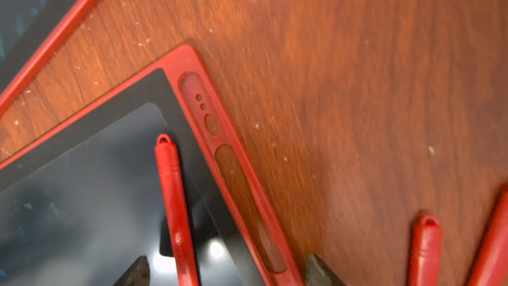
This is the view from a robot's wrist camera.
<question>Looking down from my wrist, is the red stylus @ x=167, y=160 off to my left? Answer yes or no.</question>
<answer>Yes</answer>
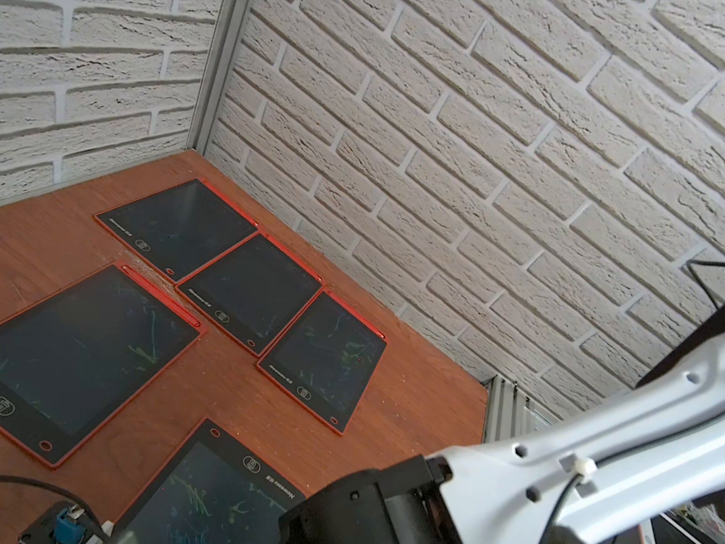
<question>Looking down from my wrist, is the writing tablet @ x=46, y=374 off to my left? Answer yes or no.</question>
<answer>Yes</answer>
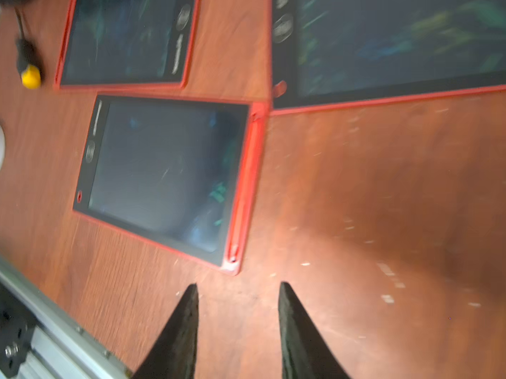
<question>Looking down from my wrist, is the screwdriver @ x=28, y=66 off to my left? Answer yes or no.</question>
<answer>Yes</answer>
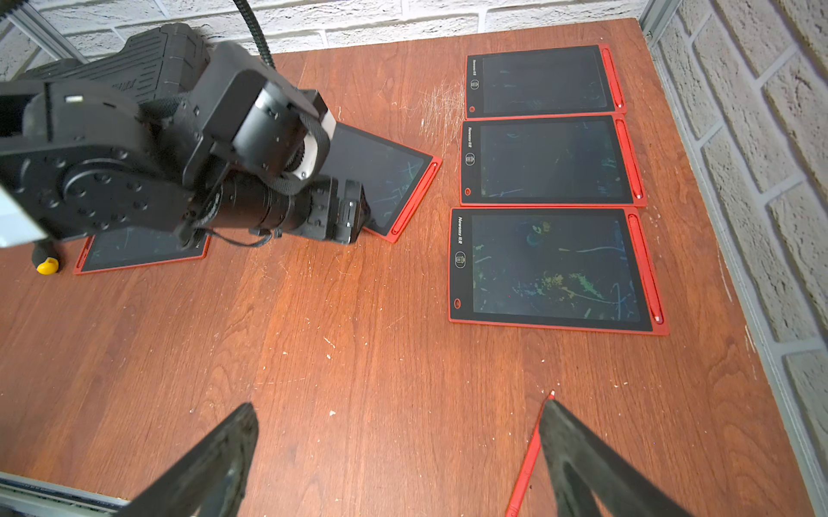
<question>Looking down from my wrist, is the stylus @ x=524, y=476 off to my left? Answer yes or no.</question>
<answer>No</answer>
